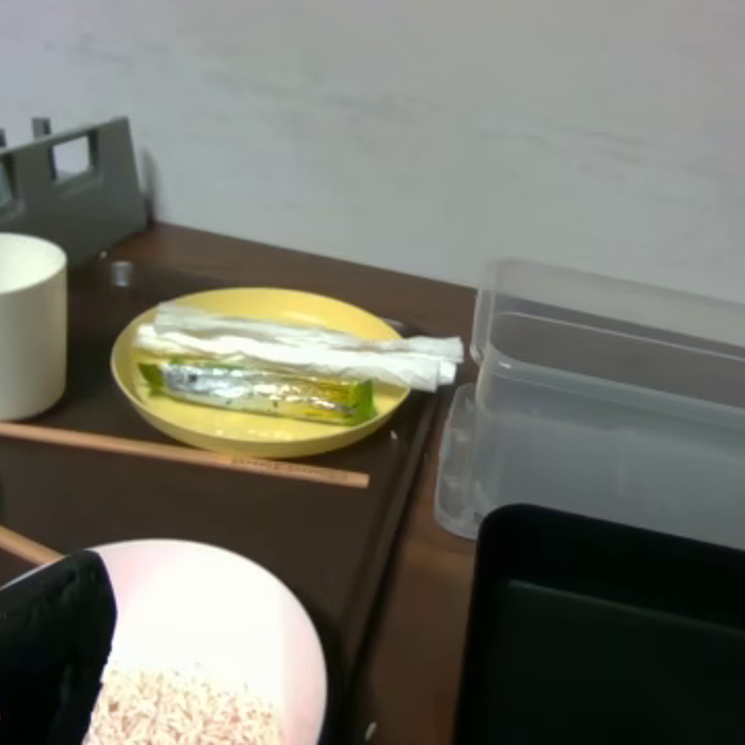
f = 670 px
1. How much up-down offset separates the white bowl seen at [214, 617] from the TCP's approach line in the tool frame?
A. 12.6cm up
B. 12.6cm down
B
2. How big is the sideways gap from the hand to the yellow-green wrapper, and which way?
A. 11.1cm right
B. 11.1cm left
B
3. Could you estimate how far the yellow-green wrapper is from the camera?
A. 37.9cm
B. 17.3cm
A
4. How much left-right adjustment before the fingers are lined up with the plate seen at [241, 433]?
A. 11.1cm left
B. 11.1cm right
A
5. From the wrist camera, does the white bowl seen at [214, 617] show up left or right of the gripper?
A. left
B. right
A
6. Robot, how far forward along the gripper's pointing direction is the plate seen at [241, 433] from your fingertips?
A. 112.2cm
B. 25.6cm
C. 68.6cm
D. 41.9cm
B
